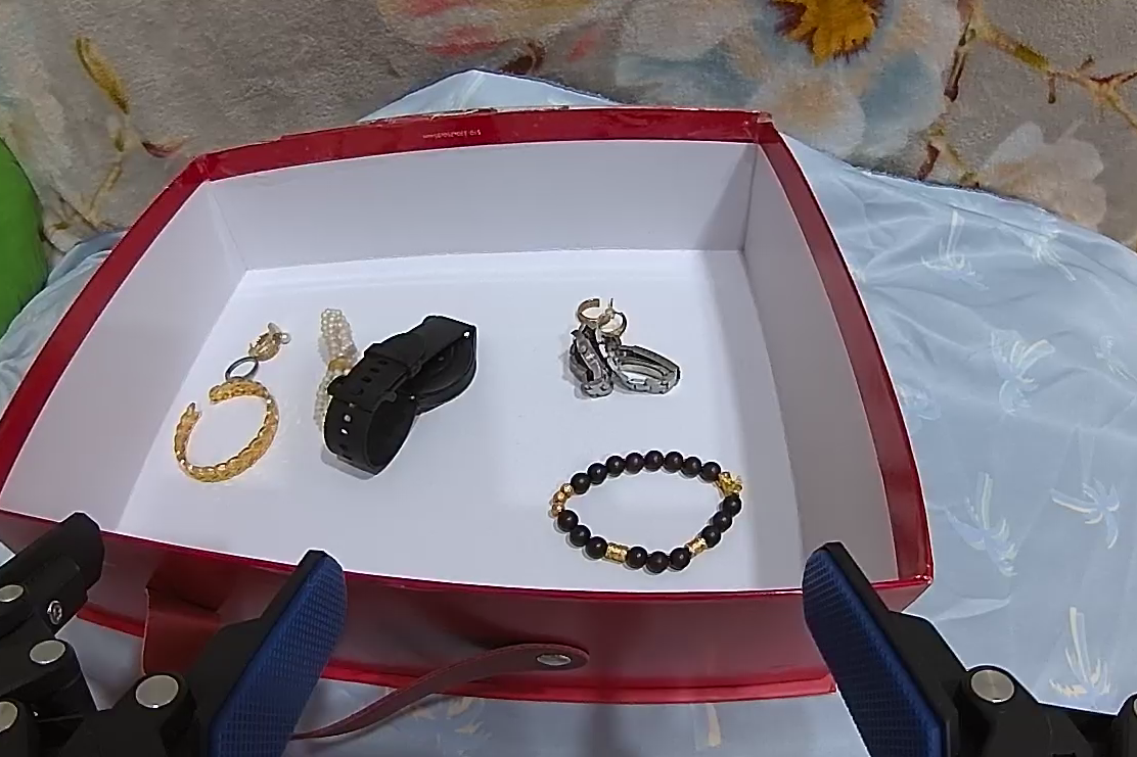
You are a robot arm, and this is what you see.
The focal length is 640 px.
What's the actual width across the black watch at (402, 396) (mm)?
approx. 37 millimeters

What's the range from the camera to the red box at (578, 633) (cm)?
approx. 15 centimeters

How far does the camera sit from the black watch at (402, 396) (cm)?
approx. 27 centimeters

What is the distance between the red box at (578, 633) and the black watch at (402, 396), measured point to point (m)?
approx. 0.15 meters

